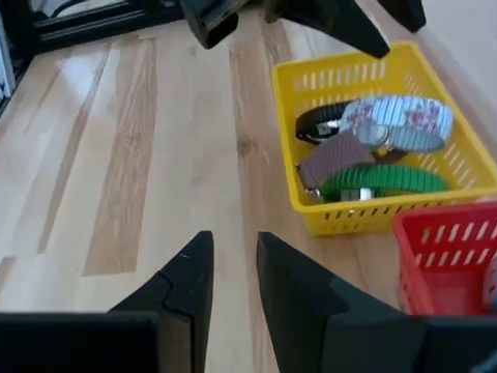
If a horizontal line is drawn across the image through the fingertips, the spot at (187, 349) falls below it.
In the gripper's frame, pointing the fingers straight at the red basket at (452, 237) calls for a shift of 131 mm right and 38 mm down.
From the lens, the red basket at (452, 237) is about 190 mm away.
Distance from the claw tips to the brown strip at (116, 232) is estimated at 203 mm.
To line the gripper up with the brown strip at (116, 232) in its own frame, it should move 87 mm left and 83 mm down.
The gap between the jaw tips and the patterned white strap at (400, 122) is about 153 mm.
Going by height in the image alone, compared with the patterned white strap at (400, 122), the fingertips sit lower.
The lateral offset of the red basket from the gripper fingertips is 131 mm right.
